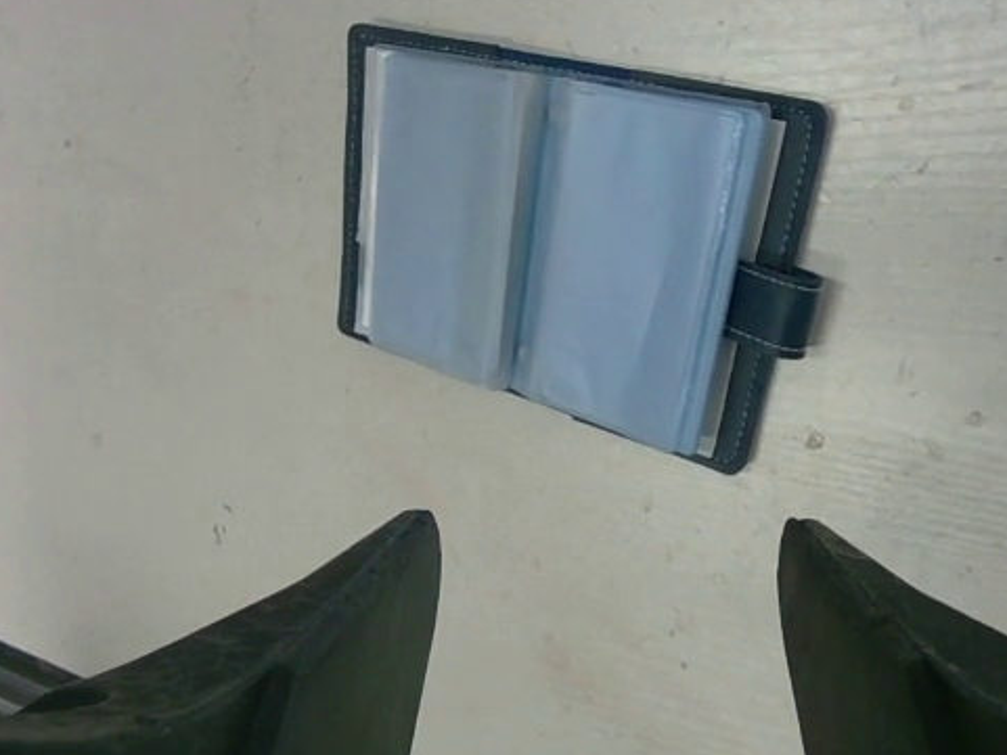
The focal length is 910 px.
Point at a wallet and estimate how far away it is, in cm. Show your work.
Location: (583, 193)
Opposite edges: (542, 403), (603, 65)
Size in pixels = √((603 - 542)² + (403 - 65)²) = 343 px
Physical size ≈ 10.0 cm
Depth = focal length · physical size / size in pixels = 910 · 10.0 / 343 = 26.5 cm
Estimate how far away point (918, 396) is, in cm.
23.9
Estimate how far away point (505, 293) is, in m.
0.28
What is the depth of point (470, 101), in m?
0.27
